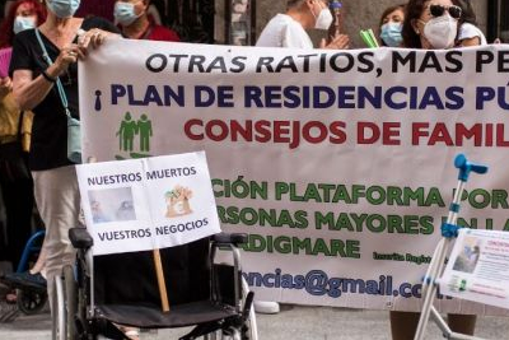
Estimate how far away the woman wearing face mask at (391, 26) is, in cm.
802.3
